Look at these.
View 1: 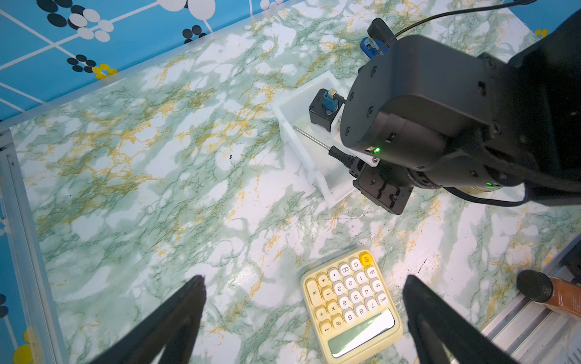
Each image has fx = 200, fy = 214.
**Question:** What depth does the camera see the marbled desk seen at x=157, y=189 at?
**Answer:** About 13.8 inches.

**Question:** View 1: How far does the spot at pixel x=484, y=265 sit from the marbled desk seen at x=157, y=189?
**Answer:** About 22.8 inches.

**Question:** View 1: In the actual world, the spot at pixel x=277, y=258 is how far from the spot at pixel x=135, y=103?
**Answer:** About 15.0 inches.

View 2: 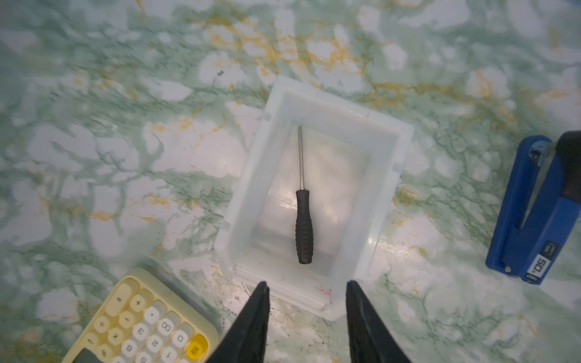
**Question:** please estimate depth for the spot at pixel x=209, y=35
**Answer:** About 10.0 inches.

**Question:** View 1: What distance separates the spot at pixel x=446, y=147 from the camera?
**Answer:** About 4.9 inches.

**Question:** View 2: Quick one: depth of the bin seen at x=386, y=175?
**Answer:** About 6.5 inches.

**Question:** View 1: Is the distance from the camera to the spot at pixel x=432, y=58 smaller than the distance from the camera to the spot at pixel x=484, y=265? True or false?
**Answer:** True.

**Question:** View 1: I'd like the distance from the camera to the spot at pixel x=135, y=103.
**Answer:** About 15.3 inches.

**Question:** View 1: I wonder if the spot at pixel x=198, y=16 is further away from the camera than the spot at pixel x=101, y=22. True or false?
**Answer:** True.

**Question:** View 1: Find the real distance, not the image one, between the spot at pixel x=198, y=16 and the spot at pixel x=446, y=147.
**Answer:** About 20.7 inches.

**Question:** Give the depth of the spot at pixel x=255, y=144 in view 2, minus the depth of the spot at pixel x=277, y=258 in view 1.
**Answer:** -6.5 inches.

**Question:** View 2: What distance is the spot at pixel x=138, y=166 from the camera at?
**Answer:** About 9.8 inches.

